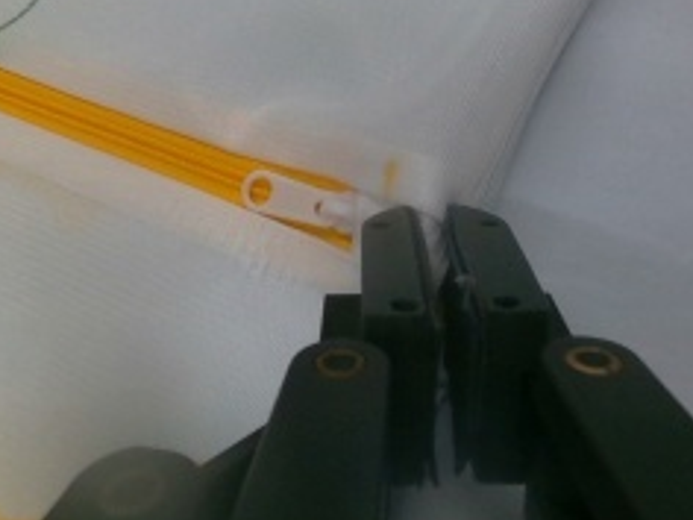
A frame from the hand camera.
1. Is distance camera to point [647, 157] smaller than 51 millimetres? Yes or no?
No.
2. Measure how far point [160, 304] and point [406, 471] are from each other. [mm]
54 millimetres.
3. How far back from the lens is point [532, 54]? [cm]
11.2 centimetres.
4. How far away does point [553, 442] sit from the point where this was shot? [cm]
6.5 centimetres.
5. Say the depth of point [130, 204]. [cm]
12.4 centimetres.
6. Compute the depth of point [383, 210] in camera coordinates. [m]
0.111 metres.
